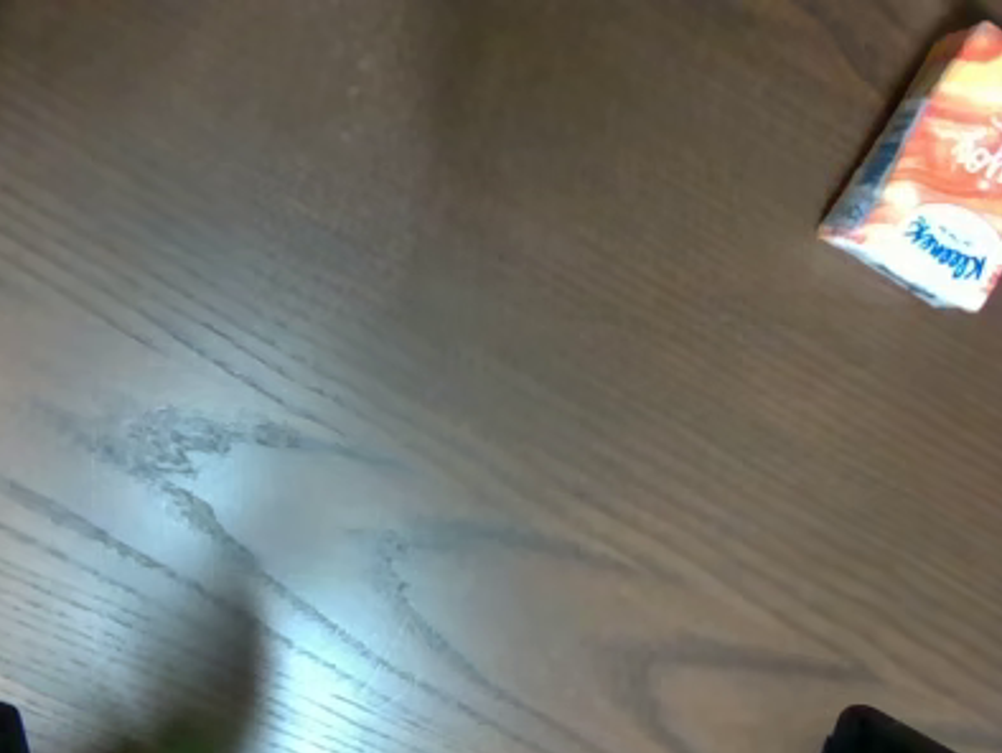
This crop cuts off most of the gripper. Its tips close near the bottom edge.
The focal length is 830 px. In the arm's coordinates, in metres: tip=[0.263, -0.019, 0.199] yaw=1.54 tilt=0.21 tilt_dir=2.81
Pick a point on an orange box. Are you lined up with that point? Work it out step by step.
Orange box: pixel (995, 118)
Spot straight below the gripper: (383, 400)
Gap right in the picture ≈ 0.188 m
Gap up in the picture ≈ 0.096 m
Picture right, in the arm's axes = (cos(yaw), sin(yaw)) = (cos(1.54), sin(1.54)) = (0.031, 1.000)
Picture up, in the arm's axes = (-sin(yaw), cos(yaw)) = (-1.000, 0.031)
Move = gap right · picture right + gap up · picture up = 0.188 · (0.031, 1.000) + 0.096 · (-1.000, 0.031) = (-0.090, 0.191) m
New position = tip + move = (0.263, -0.019) + (-0.090, 0.191) = (0.173, 0.172) m
Distance to move = √((-0.090)² + 0.191²) = 0.211 m
Lined up (within 0.02 m)? 0.211 ≥ 0.02, so no
